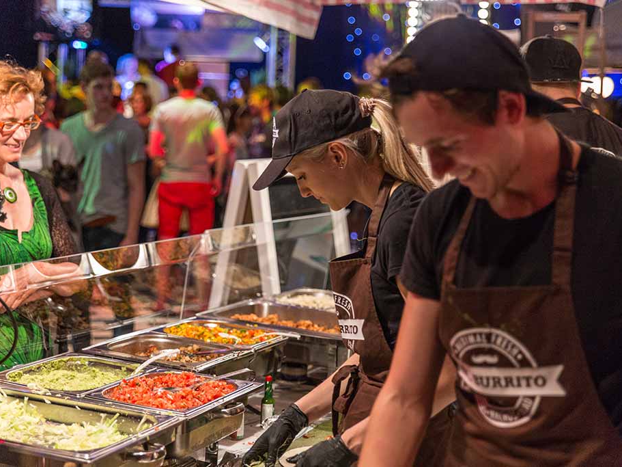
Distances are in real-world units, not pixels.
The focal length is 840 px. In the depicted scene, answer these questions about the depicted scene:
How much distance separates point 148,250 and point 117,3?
40.2 feet

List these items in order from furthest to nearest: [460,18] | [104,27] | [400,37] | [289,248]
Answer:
[400,37] → [104,27] → [289,248] → [460,18]

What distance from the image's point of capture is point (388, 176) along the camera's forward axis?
233 cm

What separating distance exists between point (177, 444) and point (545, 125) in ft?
5.26

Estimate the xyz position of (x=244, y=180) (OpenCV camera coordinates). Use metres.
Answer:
(-0.37, -0.30, 4.70)

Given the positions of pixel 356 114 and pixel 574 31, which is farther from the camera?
pixel 574 31

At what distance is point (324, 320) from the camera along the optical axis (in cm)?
423

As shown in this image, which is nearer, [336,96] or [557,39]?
[336,96]

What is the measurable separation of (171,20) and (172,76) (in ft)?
25.2

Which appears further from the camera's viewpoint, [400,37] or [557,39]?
[400,37]

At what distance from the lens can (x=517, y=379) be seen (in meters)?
1.42

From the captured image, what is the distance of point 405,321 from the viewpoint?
1.55 meters

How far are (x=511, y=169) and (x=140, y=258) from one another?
264cm

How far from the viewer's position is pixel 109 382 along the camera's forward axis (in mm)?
2940

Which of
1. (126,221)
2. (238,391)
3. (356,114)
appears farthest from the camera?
(126,221)

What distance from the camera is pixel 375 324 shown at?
7.30 ft

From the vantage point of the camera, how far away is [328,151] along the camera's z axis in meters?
2.32

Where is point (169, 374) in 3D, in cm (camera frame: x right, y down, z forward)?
(-51, 51, 306)

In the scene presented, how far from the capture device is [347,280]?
234cm

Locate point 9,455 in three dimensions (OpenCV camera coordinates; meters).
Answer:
(-0.83, 0.61, 2.33)

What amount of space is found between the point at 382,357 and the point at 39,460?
0.97 meters

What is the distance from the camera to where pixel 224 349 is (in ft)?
11.3

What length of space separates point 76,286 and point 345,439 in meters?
1.62
